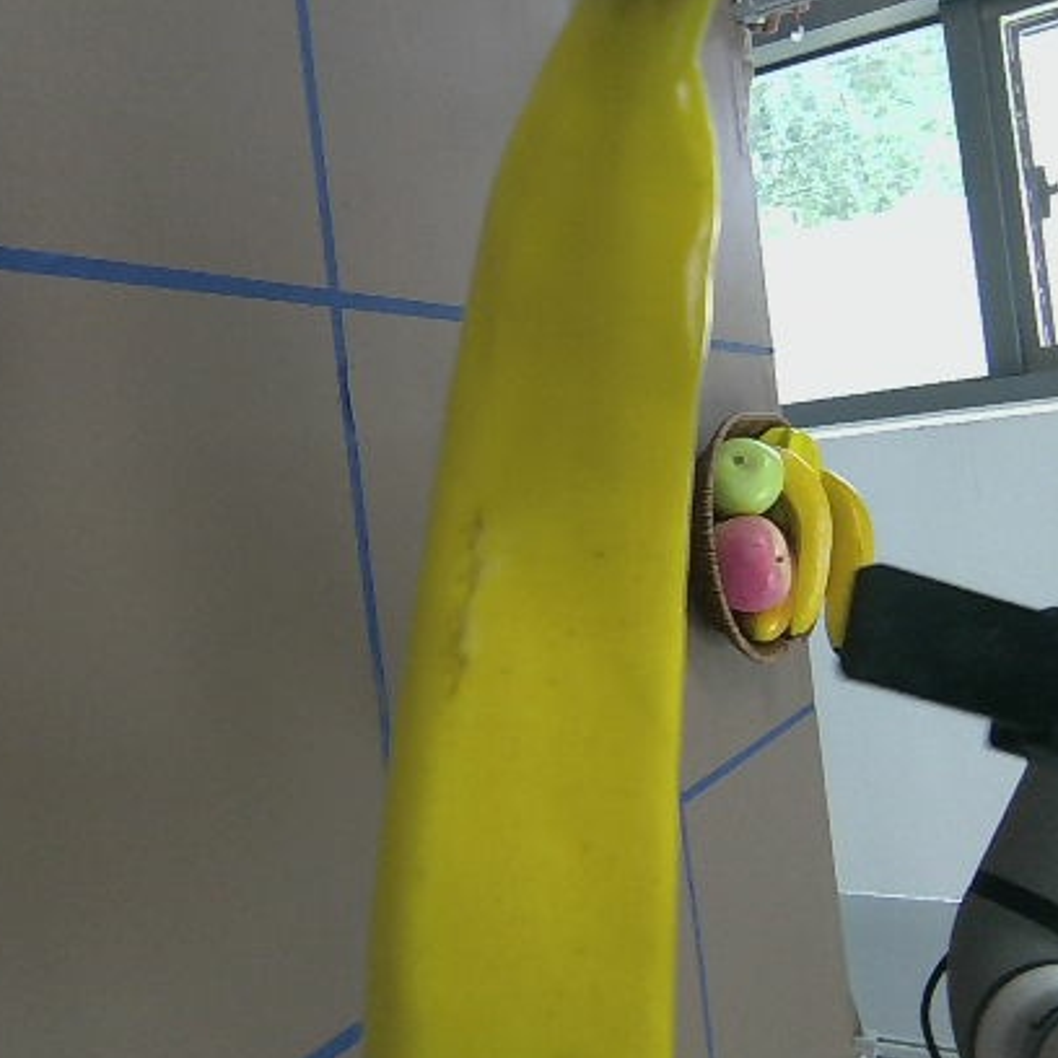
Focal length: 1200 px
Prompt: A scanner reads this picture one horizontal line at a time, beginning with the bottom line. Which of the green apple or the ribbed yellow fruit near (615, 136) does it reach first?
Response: The green apple.

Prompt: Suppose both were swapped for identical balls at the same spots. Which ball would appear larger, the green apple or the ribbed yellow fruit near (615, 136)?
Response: The ribbed yellow fruit.

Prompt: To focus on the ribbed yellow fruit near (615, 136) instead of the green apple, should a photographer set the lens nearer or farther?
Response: Nearer.

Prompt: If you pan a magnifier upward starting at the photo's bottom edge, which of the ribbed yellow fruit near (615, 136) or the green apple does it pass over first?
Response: The green apple.

